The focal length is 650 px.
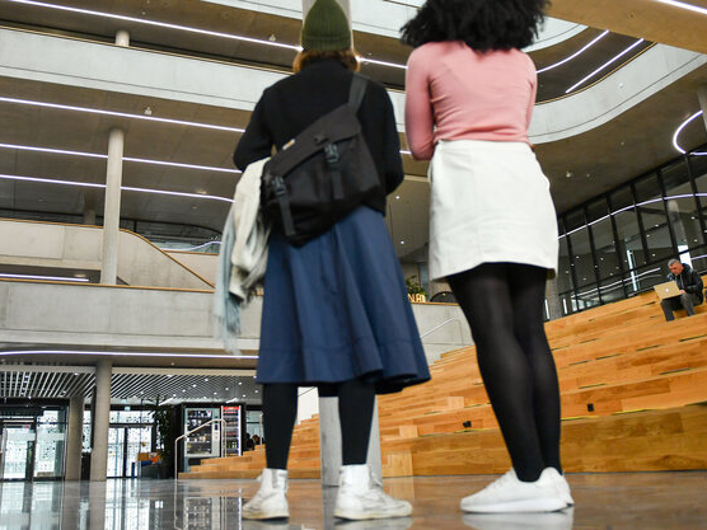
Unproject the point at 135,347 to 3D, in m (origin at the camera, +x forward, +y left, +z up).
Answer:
(12.47, 4.32, -1.64)

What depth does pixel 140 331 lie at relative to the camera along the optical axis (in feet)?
40.7

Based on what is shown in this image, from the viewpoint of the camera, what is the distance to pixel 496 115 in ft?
6.57

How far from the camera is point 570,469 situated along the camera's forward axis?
3877 mm

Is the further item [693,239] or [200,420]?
[200,420]

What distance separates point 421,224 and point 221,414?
8.03 metres

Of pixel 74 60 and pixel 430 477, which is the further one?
pixel 74 60

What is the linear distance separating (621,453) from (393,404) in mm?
6789

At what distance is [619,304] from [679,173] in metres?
5.40

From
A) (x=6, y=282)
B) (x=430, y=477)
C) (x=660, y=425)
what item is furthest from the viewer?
(x=6, y=282)

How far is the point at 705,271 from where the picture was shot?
14161mm

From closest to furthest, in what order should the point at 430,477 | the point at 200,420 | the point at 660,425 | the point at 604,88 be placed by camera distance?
the point at 660,425
the point at 430,477
the point at 604,88
the point at 200,420

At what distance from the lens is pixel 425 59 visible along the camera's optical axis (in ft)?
6.73

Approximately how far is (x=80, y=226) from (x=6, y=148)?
8.20 feet

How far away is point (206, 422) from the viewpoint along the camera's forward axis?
18659mm

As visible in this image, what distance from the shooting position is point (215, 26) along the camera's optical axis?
16409 mm

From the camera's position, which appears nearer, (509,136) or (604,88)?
(509,136)

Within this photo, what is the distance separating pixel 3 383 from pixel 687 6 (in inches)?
698

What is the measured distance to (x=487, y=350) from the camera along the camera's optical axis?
181 cm

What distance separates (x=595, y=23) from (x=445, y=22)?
661 cm

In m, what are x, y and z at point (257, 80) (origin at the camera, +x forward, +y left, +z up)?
(14.34, 2.16, 4.13)

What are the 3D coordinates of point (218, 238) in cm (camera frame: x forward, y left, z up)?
(1997, 426, 84)

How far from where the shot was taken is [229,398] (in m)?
21.1
